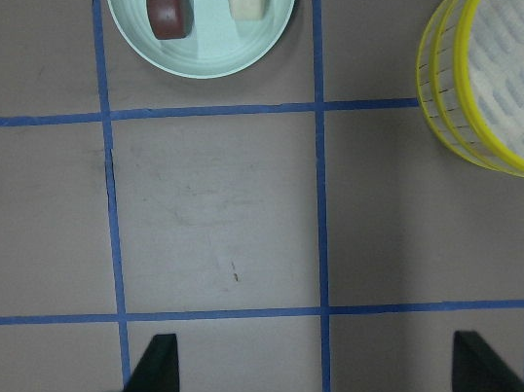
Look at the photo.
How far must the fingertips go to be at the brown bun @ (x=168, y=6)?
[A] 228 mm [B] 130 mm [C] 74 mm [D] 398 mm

[D] 398 mm

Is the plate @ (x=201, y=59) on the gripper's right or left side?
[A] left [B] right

[A] left

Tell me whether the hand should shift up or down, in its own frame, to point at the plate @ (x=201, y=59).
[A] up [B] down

[A] up

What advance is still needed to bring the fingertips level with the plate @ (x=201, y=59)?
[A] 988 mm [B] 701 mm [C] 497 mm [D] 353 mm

[D] 353 mm

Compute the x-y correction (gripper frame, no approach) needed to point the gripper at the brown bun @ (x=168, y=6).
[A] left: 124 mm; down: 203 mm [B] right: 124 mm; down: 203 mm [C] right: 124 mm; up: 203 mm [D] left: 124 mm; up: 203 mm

[D] left: 124 mm; up: 203 mm

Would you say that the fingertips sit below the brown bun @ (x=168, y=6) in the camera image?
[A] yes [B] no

[A] yes

